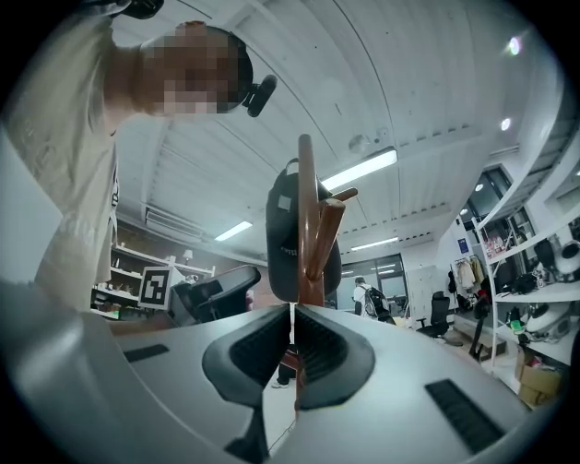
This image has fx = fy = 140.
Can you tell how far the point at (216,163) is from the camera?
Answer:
about 1646 mm
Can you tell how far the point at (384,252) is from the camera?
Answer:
about 4295 mm
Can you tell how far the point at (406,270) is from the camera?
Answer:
about 3609 mm
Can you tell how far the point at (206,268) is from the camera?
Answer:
about 3626 mm
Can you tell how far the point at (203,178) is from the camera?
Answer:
about 1858 mm
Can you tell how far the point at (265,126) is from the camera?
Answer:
about 1246 mm
